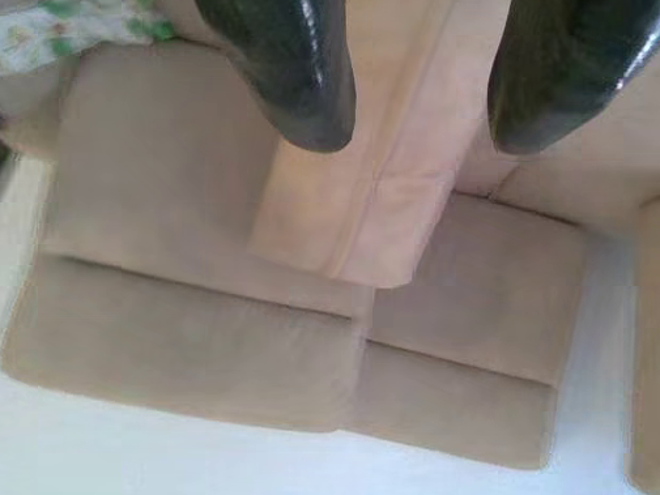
* **object width the fabric near <101, 332>:** 20 centimetres
* **the fabric near <101, 332> estimated length:** 57 centimetres
